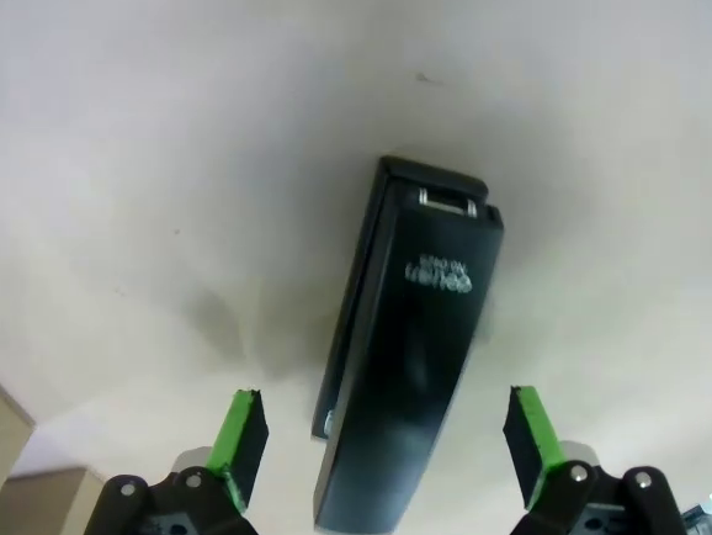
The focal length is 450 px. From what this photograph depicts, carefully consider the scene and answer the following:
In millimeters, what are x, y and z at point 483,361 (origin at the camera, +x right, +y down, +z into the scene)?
(49, 36, 163)

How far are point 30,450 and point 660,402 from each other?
363mm

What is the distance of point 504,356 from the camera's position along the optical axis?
0.162 meters

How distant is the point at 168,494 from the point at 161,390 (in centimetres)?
8.3

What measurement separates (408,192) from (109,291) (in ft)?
0.382

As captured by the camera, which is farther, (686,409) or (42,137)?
(686,409)

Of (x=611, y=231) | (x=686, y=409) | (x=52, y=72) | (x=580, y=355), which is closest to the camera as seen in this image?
(x=52, y=72)

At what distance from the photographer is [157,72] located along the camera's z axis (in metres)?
0.112

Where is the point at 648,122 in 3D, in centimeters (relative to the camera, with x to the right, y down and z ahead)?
(9.5, -4.8, 11.7)

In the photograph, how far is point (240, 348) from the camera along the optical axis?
16.0 centimetres

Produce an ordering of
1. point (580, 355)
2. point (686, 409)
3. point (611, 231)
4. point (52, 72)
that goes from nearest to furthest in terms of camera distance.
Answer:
point (52, 72), point (611, 231), point (580, 355), point (686, 409)

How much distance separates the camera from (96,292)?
0.147 meters

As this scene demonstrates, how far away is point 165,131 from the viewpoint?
12.0cm

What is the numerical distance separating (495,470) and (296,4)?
0.713 feet

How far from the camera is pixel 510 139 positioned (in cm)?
12.2

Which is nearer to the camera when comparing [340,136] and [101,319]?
[340,136]

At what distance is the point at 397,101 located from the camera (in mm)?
118

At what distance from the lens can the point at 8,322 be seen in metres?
0.155

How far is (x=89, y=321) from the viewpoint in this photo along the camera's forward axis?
0.505ft

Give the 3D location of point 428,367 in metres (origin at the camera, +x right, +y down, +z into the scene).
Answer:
(0.018, 0.025, 0.106)

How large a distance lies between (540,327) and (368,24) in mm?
120

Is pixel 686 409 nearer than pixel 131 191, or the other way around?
pixel 131 191

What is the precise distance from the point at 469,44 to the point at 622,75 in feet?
0.165
